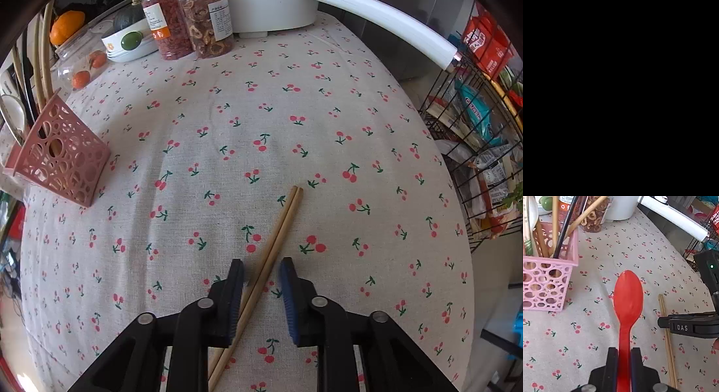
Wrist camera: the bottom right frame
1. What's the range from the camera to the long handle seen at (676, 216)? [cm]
43.5 centimetres
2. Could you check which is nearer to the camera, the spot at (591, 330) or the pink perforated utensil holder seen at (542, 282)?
The pink perforated utensil holder seen at (542, 282)
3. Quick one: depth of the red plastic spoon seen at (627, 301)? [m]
0.139 metres
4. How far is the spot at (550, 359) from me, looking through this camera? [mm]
204 millimetres
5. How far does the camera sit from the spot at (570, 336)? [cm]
23.6 centimetres
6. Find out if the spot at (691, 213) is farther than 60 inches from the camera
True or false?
True
